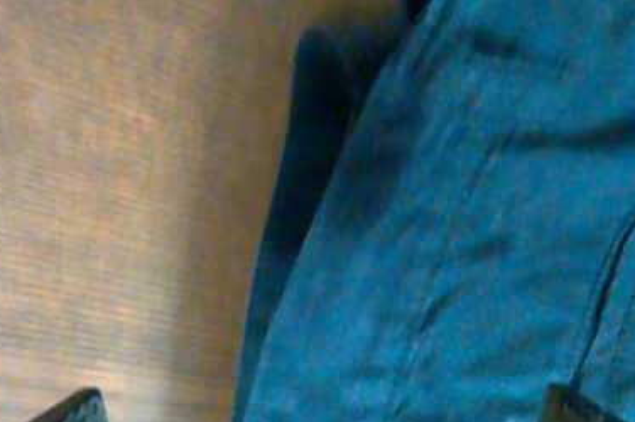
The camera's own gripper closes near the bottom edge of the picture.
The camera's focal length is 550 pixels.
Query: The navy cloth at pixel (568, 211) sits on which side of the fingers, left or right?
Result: right
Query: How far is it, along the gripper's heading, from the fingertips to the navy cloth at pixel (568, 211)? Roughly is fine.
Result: roughly 4 in
